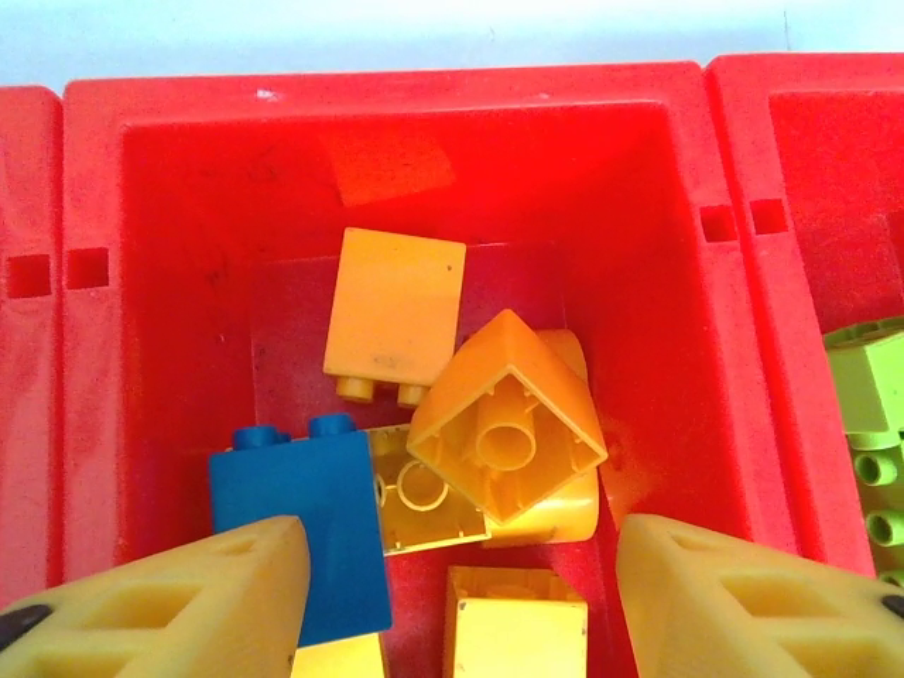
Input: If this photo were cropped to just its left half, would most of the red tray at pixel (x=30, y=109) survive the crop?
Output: Yes
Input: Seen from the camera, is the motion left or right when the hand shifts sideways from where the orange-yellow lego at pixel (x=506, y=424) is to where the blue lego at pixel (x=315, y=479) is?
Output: Left
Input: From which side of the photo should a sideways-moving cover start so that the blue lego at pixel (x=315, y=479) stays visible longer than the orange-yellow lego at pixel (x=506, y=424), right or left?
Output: Right
